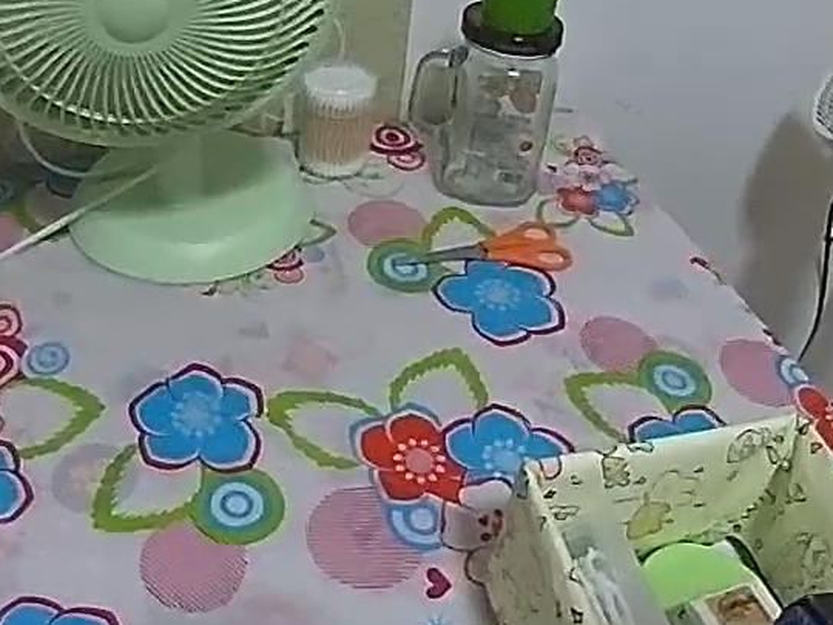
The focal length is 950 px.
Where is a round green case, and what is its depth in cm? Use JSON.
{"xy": [698, 573], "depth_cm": 43.9}
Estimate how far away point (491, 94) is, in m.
0.658
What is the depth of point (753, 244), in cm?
109.8
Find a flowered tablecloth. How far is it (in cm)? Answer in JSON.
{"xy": [188, 550], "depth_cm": 46.5}
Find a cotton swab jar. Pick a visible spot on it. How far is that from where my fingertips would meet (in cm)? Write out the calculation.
Where the fingertips would meet: at (364, 561), depth ≈ 13.1 cm
Cotton swab jar: at (338, 121), depth ≈ 69.9 cm
Forward = object depth − fingertip depth = 69.9 − 13.1 = 56.8 cm
Right of the fingertips ≈ -2.1 cm
Down from the fingertips ≈ -17.9 cm
Total distance = √(forward² + right² + down²) = √(56.8² + (-2.1)² + (-17.9)²) = 59.6 cm
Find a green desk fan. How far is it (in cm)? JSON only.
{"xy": [142, 25], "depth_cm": 45.1}
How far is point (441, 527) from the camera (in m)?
0.489
